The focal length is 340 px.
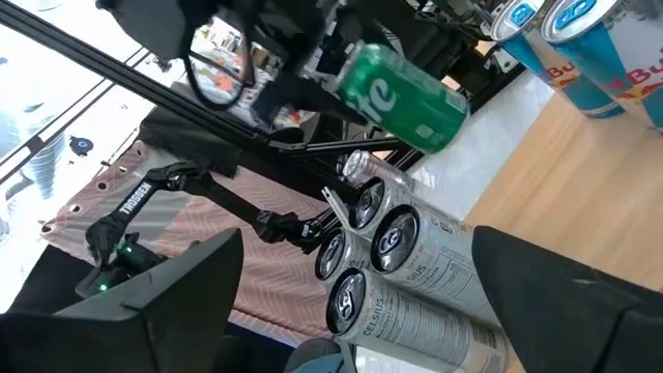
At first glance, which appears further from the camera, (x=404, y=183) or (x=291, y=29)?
(x=404, y=183)

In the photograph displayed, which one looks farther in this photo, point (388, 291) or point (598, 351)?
point (388, 291)

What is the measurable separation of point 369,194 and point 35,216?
2512 millimetres

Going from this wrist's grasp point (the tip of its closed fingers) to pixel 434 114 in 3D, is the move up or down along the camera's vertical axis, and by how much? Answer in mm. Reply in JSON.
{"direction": "up", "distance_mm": 83}

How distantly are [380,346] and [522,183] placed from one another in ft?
0.772

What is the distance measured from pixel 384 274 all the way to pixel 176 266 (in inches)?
7.41

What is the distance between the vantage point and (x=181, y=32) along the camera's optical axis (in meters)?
0.239

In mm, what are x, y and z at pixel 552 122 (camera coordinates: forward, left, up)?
(358, -244, 68)

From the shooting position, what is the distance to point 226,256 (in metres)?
0.087

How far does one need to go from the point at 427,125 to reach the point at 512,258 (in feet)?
0.756

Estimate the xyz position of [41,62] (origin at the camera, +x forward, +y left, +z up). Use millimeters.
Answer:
(1916, 1658, 716)

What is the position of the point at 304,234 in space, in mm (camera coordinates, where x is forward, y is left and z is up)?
(915, 65, -133)

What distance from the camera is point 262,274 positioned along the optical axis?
1588 millimetres

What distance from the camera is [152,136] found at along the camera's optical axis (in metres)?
2.047

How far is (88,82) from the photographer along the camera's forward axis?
6.691 ft

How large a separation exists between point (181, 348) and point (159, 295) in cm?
1.5

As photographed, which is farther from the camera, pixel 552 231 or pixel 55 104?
pixel 55 104

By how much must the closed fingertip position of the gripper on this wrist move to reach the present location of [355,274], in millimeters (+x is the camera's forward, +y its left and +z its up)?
(163, -12, -53)

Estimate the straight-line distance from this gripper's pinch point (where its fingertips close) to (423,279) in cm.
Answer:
14.0

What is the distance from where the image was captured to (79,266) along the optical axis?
4.286 feet

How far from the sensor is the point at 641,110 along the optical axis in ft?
0.786

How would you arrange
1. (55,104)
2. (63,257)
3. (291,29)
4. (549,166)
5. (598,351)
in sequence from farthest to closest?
(55,104) → (63,257) → (549,166) → (291,29) → (598,351)

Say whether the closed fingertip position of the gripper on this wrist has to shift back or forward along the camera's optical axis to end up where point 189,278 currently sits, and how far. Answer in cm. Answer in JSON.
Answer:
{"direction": "back", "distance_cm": 4.0}

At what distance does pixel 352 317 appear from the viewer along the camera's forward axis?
24.7 cm

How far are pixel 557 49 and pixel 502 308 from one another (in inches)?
8.44

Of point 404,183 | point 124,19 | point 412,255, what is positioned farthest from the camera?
point 404,183

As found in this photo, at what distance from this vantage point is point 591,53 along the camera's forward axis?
8.43 inches
